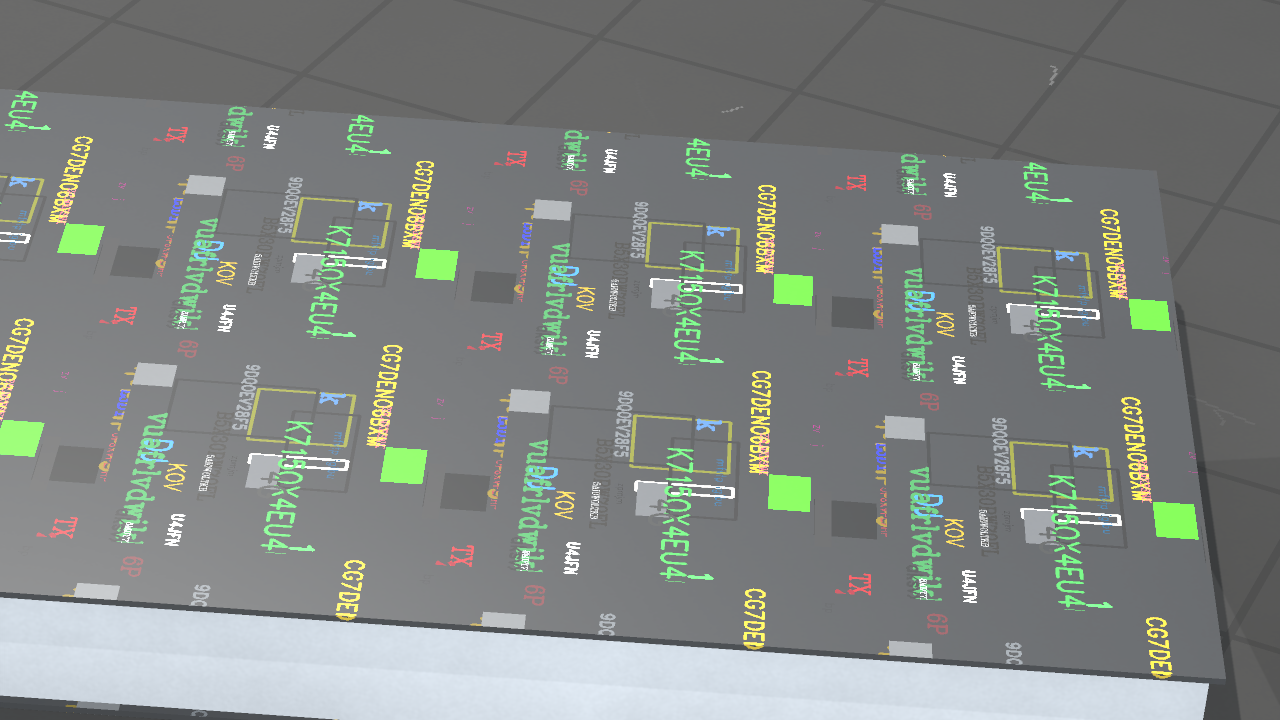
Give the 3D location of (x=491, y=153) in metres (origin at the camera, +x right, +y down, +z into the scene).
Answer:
(-0.025, -0.035, 0.667)

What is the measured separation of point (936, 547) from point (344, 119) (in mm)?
151

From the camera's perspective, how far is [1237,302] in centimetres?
68.0

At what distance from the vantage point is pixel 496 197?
0.66 m

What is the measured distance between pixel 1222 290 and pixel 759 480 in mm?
129

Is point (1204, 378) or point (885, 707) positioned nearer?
point (885, 707)

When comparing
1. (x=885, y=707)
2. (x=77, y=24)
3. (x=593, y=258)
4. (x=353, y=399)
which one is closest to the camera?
(x=885, y=707)

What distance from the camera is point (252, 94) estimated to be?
0.72 metres

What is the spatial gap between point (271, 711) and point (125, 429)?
53 mm

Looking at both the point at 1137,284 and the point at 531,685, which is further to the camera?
the point at 1137,284

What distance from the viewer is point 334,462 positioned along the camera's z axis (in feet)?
1.93

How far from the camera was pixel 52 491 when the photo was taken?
577mm

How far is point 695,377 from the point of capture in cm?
61.3

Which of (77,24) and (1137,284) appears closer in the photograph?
(1137,284)

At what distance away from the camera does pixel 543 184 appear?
25.97 inches

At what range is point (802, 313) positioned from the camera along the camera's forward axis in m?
0.63

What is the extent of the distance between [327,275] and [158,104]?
2.44 inches

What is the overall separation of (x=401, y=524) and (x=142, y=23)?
19.8cm

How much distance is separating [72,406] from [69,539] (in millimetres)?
35

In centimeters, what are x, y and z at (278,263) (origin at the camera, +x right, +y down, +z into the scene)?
(-5.8, -1.6, 63.4)

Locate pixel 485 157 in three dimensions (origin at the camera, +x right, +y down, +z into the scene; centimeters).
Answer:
(-2.6, -3.4, 66.6)

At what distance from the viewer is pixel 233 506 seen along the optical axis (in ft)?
1.89

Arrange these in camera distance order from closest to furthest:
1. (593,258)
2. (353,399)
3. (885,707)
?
(885,707)
(353,399)
(593,258)
